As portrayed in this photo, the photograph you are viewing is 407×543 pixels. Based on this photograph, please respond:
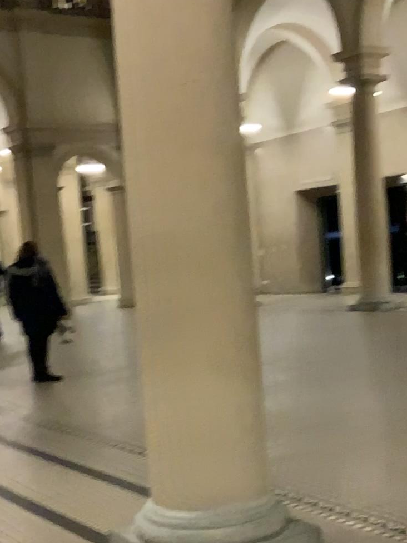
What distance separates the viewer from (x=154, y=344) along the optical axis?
3.82 meters

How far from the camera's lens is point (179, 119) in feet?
12.4

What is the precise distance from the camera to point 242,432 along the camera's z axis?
388 centimetres

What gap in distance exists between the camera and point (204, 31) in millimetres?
3826

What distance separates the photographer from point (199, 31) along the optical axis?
12.5 ft

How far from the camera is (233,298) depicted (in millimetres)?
3847

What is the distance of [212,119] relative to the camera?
12.5ft

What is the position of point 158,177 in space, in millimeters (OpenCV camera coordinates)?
(-189, -393, 3767)

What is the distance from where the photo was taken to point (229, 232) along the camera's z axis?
12.5 feet

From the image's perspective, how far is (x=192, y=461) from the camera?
3805 mm
